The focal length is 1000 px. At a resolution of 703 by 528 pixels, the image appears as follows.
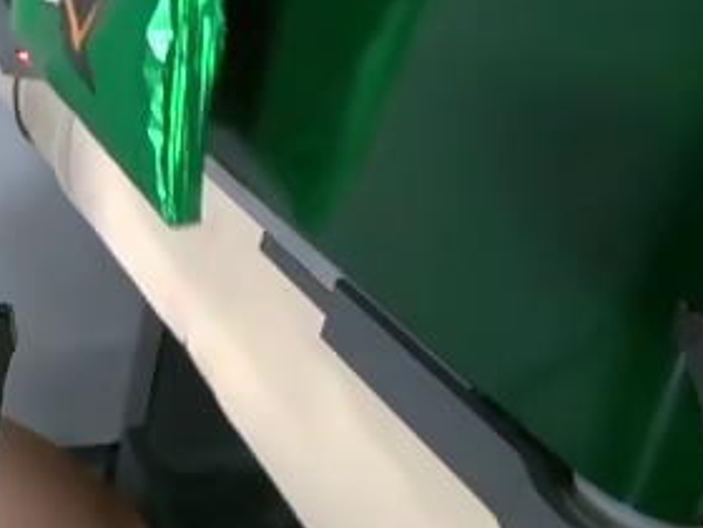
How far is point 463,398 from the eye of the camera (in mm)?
160

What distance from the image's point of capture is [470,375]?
0.161 m

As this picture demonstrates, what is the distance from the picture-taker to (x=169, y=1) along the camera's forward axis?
0.211 m

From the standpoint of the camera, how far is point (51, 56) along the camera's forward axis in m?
0.262

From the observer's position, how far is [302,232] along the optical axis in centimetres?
20.8

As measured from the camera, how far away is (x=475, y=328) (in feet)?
0.523
